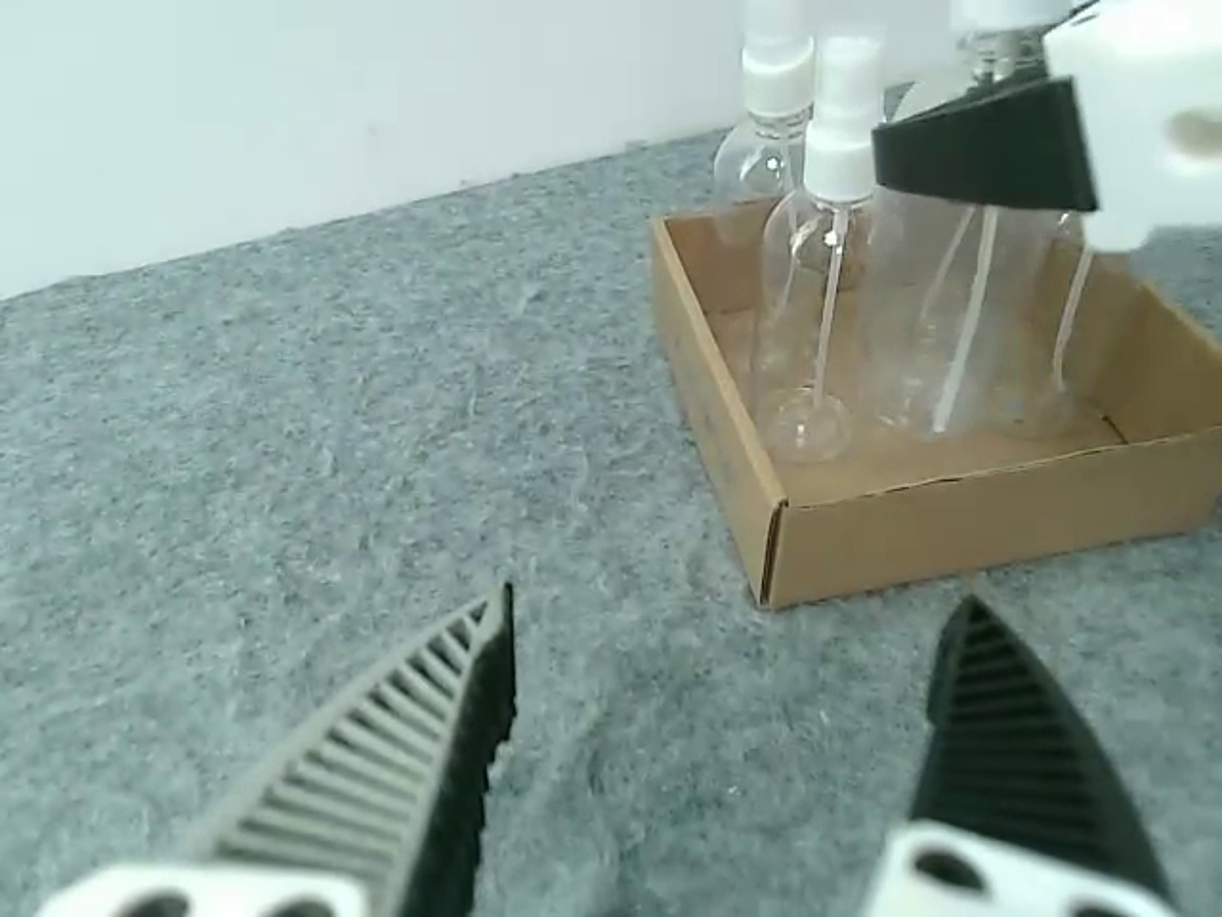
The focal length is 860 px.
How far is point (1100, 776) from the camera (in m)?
0.09
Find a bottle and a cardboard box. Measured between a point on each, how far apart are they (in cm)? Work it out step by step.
Bottle: pixel (816, 228), depth ~ 27.6 cm
Cardboard box: pixel (902, 511), depth ~ 26.0 cm
Offset across the image ~ 9.2 cm
Depth offset = 27.6 - 26.0 = 1.6 cm
Total distance = sqrt(offset across the image**2 + depth offset**2) = sqrt(9.2**2 + 1.6**2) = 9.3 cm
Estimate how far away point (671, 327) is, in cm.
36.5
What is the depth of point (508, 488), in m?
0.34
